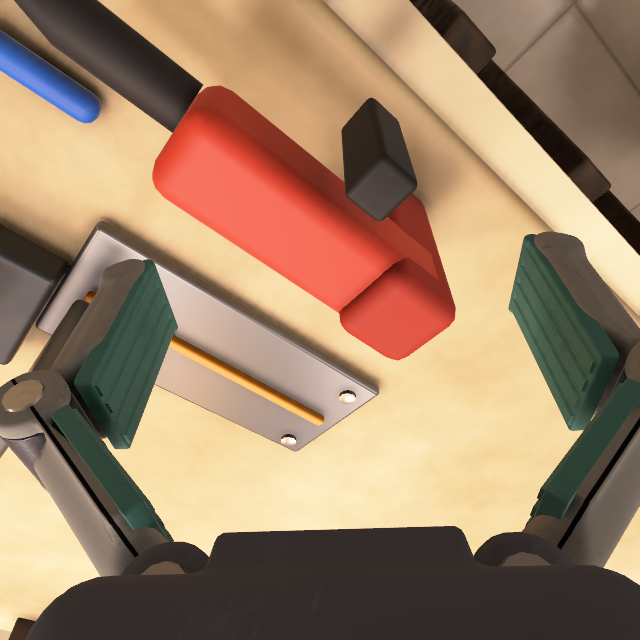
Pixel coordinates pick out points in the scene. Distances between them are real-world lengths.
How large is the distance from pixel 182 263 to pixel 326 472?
314 mm

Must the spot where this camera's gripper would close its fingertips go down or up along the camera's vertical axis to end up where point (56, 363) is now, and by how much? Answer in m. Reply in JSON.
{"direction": "down", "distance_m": 0.020}

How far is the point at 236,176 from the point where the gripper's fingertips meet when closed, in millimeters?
100

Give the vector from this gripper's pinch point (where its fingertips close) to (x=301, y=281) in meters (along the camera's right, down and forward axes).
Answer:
(-0.014, -0.009, 0.114)

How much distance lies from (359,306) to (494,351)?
230mm

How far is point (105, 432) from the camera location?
0.358ft

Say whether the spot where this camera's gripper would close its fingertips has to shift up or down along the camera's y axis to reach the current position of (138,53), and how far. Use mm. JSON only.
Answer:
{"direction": "up", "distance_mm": 108}

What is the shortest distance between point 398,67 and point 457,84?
38 millimetres

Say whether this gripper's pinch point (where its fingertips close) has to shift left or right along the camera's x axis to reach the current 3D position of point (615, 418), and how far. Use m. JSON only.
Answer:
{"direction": "right", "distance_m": 0.044}

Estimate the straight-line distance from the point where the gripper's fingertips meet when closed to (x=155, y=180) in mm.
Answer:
124

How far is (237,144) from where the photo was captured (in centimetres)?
20.5

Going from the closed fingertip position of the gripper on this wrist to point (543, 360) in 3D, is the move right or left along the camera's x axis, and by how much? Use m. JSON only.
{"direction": "right", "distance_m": 0.049}

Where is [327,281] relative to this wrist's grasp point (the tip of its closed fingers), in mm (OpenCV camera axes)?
(-1, -9, 112)

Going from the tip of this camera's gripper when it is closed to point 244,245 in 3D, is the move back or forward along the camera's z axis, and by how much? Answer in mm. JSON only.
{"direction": "forward", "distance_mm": 100}

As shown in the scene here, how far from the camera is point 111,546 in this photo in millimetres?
78

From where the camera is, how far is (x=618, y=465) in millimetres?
76

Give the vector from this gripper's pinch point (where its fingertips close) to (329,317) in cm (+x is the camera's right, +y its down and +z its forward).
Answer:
(0.3, 0.9, 27.4)

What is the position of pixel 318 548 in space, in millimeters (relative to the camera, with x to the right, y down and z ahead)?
(0, 28, 60)

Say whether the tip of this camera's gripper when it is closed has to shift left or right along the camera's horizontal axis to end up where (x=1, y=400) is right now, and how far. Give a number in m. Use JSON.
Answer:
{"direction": "left", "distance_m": 0.066}

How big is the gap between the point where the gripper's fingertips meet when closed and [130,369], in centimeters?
5.8
